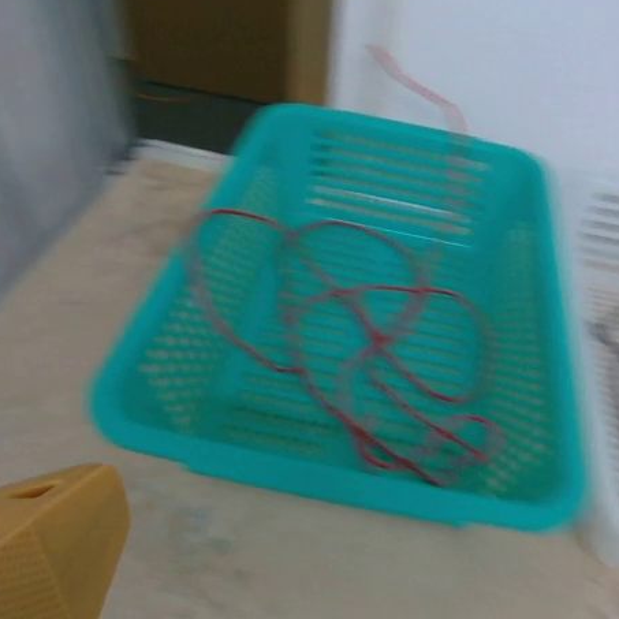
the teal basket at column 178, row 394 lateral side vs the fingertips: Left.
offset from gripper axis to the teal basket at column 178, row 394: Left: 0.133m, down: 0.139m.
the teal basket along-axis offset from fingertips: 0.206m.
